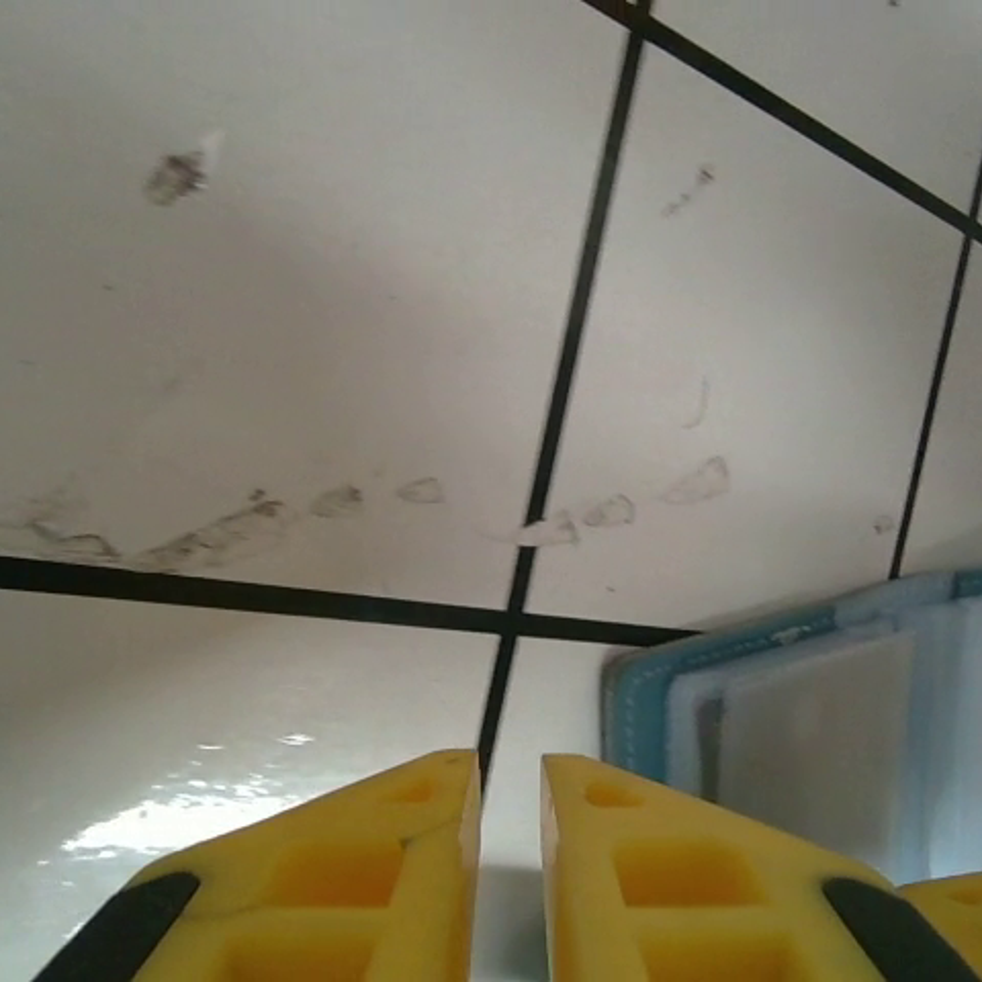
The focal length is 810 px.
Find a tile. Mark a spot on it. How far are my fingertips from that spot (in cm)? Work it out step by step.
Where the fingertips would meet: pixel (511, 790), depth ≈ 9.4 cm
Tile: pixel (774, 287), depth ≈ 15.4 cm
Forward = object depth - fingertip depth = 15.4 - 9.4 = 6.0 cm
Right of the fingertips ≈ 5.1 cm
Down from the fingertips ≈ -7.4 cm
Distance = √(forward² + right² + down²) = √(6.0² + 5.1² + (-7.4)²) = 10.8 cm
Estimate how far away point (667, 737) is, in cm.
14.8
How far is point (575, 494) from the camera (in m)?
0.14
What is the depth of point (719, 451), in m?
0.15
